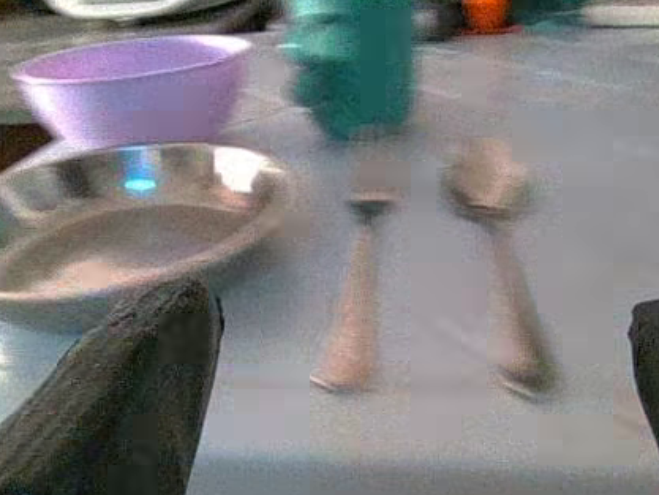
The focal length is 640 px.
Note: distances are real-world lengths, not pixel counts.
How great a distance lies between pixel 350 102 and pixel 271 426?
9.95 inches

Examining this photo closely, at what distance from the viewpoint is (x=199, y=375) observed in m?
0.092

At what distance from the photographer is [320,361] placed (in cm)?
21.9

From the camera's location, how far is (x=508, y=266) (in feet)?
0.868

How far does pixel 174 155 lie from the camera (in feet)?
1.124

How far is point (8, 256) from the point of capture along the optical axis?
0.978 feet

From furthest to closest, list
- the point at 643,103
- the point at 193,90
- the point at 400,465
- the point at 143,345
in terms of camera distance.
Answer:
the point at 643,103, the point at 193,90, the point at 400,465, the point at 143,345

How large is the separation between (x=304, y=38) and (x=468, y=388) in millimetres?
264

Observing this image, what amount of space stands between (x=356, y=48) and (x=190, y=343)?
31.9cm

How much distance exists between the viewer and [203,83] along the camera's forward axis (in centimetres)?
37.5

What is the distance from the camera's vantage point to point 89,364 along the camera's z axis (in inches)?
2.84

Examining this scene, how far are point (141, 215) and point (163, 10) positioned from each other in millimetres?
651

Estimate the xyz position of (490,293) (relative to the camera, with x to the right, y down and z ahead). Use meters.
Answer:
(0.063, 0.018, 0.248)

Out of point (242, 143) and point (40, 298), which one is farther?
point (242, 143)

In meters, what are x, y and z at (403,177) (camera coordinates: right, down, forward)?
(0.042, -0.038, 0.359)

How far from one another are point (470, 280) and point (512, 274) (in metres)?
0.018

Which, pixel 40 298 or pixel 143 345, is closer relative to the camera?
pixel 143 345

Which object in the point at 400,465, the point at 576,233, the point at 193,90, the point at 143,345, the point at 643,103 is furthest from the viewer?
the point at 643,103

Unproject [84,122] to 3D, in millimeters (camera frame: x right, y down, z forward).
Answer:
(-139, -71, 376)

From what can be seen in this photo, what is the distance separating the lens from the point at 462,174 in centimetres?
33.6

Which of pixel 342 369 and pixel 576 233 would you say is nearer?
pixel 342 369

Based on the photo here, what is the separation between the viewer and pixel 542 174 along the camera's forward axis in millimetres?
350

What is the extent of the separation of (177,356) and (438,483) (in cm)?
11.4
